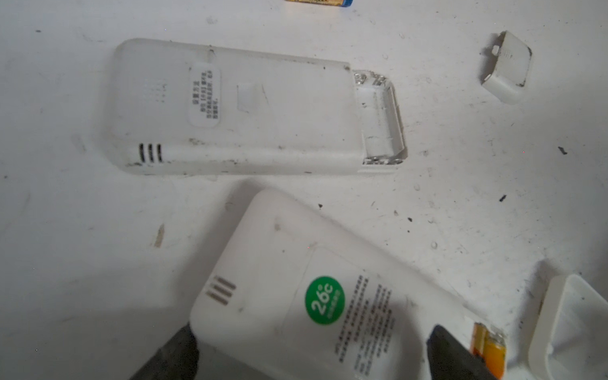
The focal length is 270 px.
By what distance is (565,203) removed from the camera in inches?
6.45

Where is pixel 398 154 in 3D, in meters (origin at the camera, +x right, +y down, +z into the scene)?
(0.048, -0.017, 0.136)

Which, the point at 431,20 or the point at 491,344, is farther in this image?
the point at 431,20

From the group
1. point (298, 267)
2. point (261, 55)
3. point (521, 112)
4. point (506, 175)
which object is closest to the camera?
point (298, 267)

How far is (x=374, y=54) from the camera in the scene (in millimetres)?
161

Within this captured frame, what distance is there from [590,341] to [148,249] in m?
0.220

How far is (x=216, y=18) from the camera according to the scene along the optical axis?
14.2 centimetres

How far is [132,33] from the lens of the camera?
12.9 cm

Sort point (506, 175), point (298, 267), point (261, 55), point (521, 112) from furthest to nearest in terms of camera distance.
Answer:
point (521, 112)
point (506, 175)
point (261, 55)
point (298, 267)

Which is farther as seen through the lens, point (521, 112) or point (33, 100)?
point (521, 112)

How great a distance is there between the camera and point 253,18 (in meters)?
0.148

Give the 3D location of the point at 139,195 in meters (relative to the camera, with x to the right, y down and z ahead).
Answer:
(-0.065, 0.002, 0.110)

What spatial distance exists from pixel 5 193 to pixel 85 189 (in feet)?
0.078

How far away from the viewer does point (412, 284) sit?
10.8 cm

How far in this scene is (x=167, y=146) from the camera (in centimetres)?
10.2

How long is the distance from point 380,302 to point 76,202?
12.0cm

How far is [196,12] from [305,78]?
69mm

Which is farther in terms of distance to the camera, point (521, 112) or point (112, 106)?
point (521, 112)

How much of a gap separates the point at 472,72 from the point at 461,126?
0.152 feet

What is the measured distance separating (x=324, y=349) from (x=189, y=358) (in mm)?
45

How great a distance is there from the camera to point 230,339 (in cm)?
8.9

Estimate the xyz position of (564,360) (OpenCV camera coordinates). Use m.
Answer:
(0.129, 0.078, 0.131)

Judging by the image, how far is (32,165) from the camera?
0.104m
